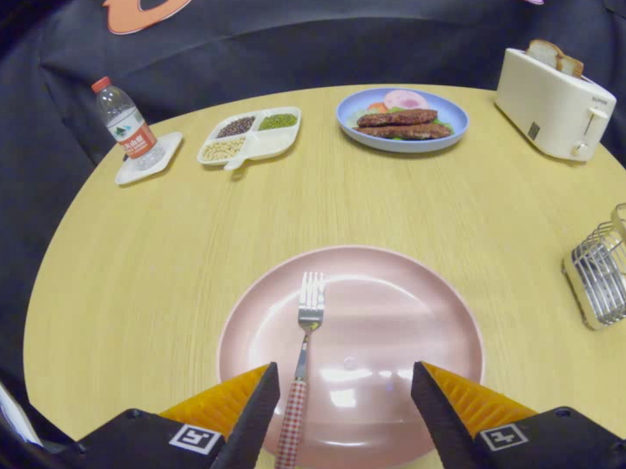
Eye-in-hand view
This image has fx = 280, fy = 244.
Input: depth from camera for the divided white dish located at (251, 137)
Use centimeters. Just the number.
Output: 40.8
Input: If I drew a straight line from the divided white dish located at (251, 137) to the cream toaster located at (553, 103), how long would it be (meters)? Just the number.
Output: 0.467
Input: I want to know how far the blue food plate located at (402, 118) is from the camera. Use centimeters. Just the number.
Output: 34.9
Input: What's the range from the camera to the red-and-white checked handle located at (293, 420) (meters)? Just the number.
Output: 0.154
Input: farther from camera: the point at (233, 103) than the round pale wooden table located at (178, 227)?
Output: yes
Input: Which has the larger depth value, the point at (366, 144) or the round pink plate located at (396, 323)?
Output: point at (366, 144)
